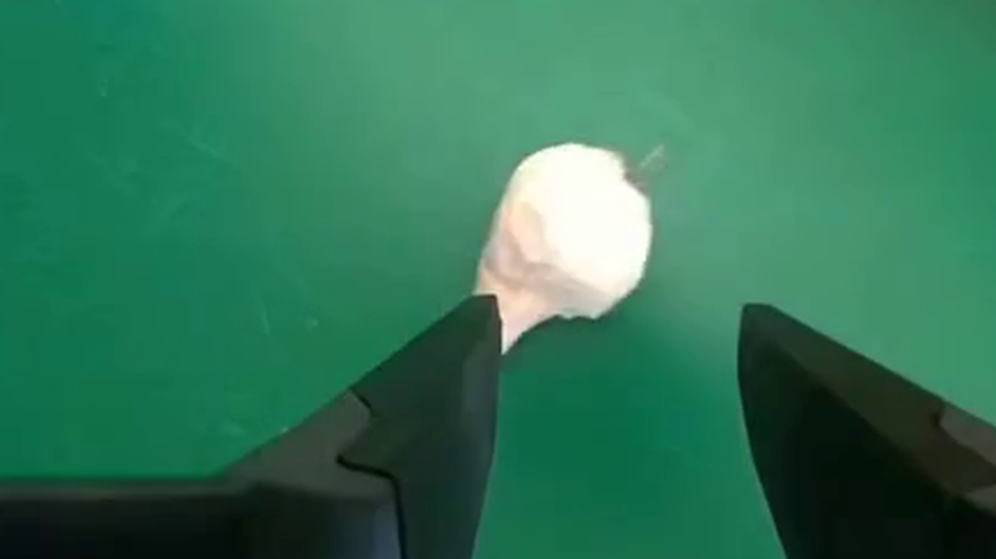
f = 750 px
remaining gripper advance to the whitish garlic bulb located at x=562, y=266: 5.7 cm
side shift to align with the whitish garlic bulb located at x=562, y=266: 0.9 cm left
